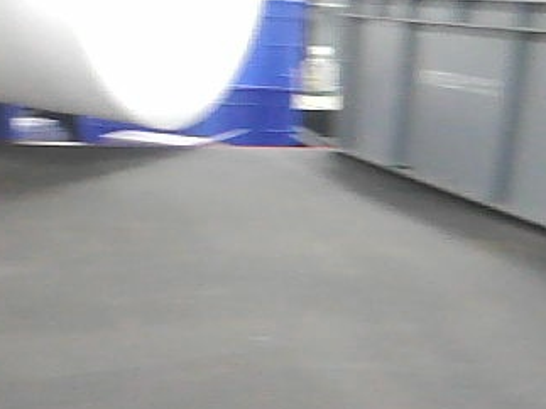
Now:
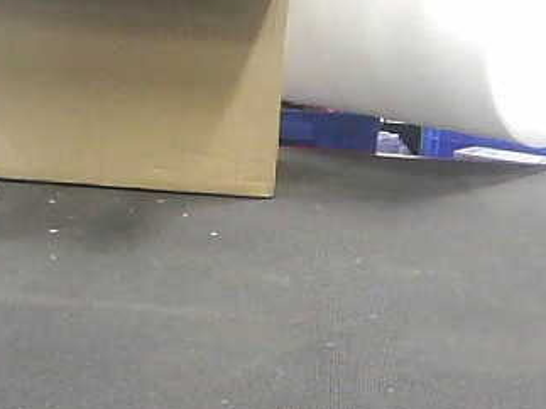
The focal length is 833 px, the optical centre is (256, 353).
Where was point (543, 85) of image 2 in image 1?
[160, 66]
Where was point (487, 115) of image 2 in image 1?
[105, 98]
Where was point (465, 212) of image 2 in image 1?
[86, 200]
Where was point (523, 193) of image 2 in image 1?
[153, 177]
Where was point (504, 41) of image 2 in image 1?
[106, 20]
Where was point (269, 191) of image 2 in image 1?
out of view
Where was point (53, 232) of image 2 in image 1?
out of view
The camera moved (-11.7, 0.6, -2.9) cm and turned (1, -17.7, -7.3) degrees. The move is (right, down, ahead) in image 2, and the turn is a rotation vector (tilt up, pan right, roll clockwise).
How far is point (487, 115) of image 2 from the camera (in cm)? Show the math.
Match in image 1: (105, 98)
Lens distortion: small
With the camera's turn undone = (105, 98) rotated by (-1, 17.7, 7.3) degrees = (397, 114)
Parallax in x = 397 − 487 = -90 px
Pixels from centre = 397 − 256 = 141 px
Depth = (focal length × move right − pixels from centre × move ahead) ÷ parallax = (833 × (-11.7) − 141 × (-2.9)) ÷ (-90) = (-9746.1 − (-408.9)) ÷ (-90) = -9337.2 ÷ (-90) = 103.7 cm
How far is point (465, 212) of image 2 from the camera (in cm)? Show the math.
Match in image 1: (86, 200)
Lens distortion: small
With the camera's turn undone = (86, 200) rotated by (-1, 17.7, 7.3) degrees = (365, 213)
Parallax in x = 365 − 465 = -100 px
Pixels from centre = 365 − 256 = 109 px
Depth = (focal length × move right − pixels from centre × move ahead) ÷ parallax = (833 × (-11.7) − 109 × (-2.9)) ÷ (-100) = (-9746.1 − (-316.1)) ÷ (-100) = -9430 ÷ (-100) = 94.3 cm
